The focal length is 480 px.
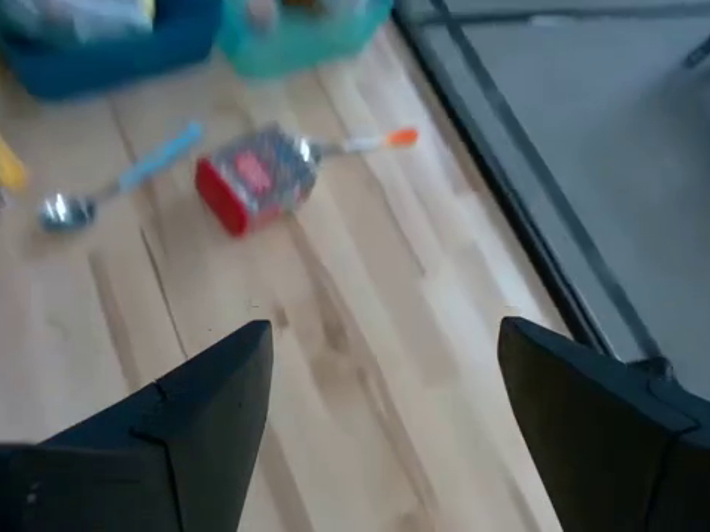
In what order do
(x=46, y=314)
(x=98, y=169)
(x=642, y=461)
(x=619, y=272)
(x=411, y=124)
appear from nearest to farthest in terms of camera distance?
(x=642, y=461)
(x=46, y=314)
(x=98, y=169)
(x=411, y=124)
(x=619, y=272)

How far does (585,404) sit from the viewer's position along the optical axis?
81mm

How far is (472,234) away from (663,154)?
2.086m

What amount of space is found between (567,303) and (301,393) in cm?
29.0

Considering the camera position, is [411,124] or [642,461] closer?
[642,461]

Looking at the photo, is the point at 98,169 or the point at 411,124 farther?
the point at 411,124

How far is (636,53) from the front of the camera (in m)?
2.387

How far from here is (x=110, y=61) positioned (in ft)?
1.330

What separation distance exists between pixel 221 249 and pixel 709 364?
191.8cm

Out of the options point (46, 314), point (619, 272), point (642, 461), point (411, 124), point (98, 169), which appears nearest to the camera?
point (642, 461)

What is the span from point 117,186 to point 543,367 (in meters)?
0.399

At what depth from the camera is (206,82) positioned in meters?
0.475

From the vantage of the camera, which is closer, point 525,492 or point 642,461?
point 642,461

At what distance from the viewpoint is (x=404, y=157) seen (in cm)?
52.1

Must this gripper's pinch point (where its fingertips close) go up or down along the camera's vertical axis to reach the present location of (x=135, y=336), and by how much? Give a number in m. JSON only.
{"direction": "down", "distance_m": 0.035}

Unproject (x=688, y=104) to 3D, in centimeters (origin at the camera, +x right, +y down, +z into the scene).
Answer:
(163.9, -79.5, 234.7)

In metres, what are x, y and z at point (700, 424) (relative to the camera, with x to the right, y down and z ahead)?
(0.045, 0.021, 0.063)

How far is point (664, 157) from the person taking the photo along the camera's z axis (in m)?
2.114

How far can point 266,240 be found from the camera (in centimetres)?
42.9

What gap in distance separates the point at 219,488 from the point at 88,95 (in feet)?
1.480

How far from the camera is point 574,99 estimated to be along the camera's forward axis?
2080mm

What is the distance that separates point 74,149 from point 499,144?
1657mm

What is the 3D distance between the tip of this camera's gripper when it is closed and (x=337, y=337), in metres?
0.310

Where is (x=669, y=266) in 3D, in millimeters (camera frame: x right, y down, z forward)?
(1206, 3, 1842)

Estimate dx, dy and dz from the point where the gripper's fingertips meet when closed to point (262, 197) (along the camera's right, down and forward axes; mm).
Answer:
(-85, -74, 284)

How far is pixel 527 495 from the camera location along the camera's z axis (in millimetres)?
415

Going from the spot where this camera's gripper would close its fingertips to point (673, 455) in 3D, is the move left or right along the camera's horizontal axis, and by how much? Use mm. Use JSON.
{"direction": "right", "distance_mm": 32}
